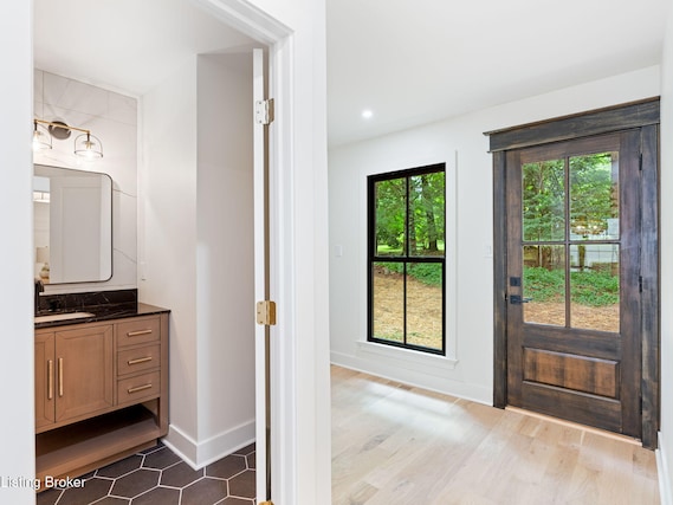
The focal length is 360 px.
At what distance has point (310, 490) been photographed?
4.39 ft

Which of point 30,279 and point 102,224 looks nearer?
point 30,279

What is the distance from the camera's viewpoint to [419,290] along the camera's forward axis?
3605 millimetres

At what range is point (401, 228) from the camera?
3714 millimetres

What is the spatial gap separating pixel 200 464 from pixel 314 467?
1137 millimetres

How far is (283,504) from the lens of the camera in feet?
4.28

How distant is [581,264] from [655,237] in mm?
450

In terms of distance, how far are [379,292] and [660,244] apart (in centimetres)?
230

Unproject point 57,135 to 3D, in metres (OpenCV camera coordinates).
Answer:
(-1.88, -0.79, 2.40)

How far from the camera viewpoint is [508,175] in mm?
2943

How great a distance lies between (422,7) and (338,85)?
0.92 metres

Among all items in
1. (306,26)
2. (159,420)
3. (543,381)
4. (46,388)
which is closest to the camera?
(306,26)

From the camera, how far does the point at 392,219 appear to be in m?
3.78

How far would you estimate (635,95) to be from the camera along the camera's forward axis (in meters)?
2.43

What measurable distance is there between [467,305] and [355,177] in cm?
177

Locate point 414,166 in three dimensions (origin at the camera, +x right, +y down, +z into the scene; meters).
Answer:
(0.75, -0.83, 3.50)

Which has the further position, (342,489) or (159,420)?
(159,420)

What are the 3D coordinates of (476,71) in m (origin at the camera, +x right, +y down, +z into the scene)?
(0.93, -1.21, 2.43)

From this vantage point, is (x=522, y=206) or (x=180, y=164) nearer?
(x=180, y=164)

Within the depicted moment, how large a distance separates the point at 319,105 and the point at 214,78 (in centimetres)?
120

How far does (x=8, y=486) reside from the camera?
0.68 m

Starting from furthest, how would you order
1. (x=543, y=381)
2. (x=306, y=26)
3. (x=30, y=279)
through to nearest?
(x=543, y=381)
(x=306, y=26)
(x=30, y=279)

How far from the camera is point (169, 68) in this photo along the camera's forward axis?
2314mm
